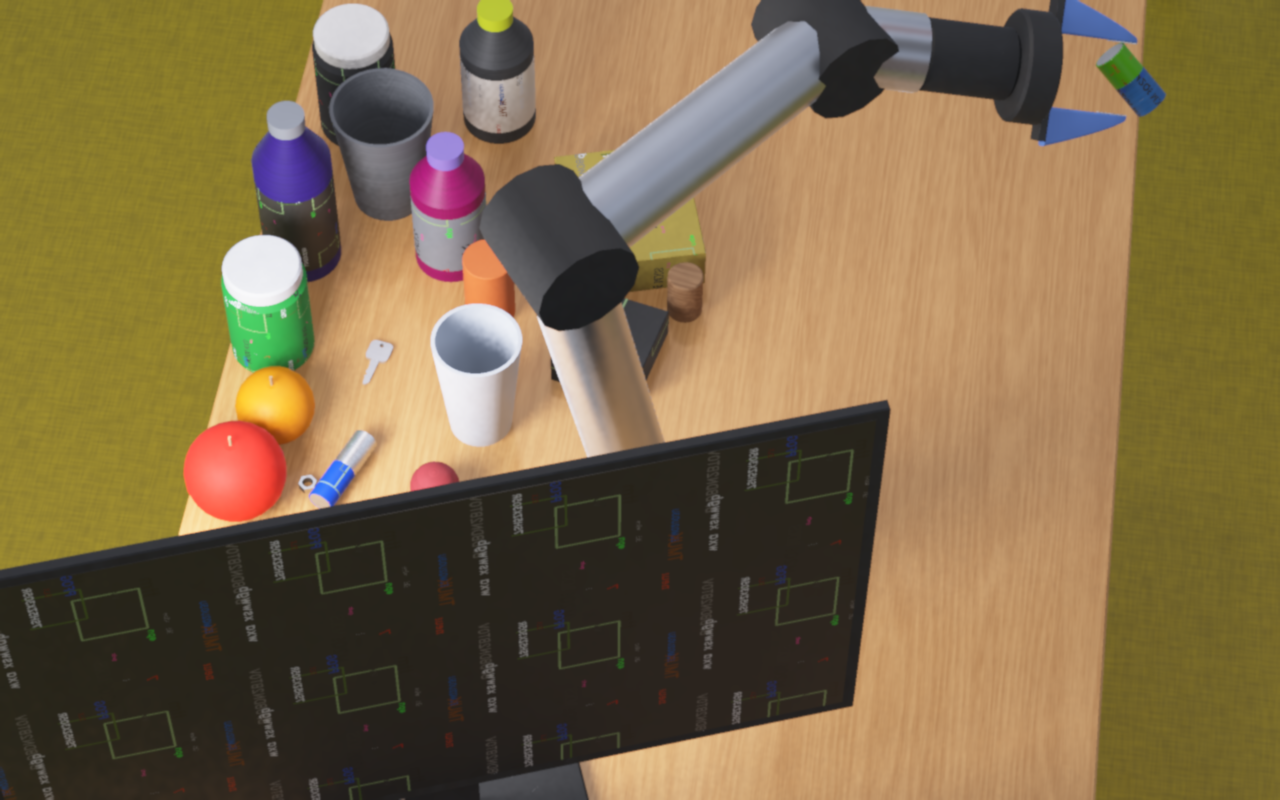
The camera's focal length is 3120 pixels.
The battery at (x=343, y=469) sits 2.48 m from the camera.
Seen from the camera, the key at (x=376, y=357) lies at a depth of 2.57 m.
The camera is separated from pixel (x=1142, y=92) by 2.26 m.
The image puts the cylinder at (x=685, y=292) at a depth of 2.56 m.
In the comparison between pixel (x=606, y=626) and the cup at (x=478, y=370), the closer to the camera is pixel (x=606, y=626).
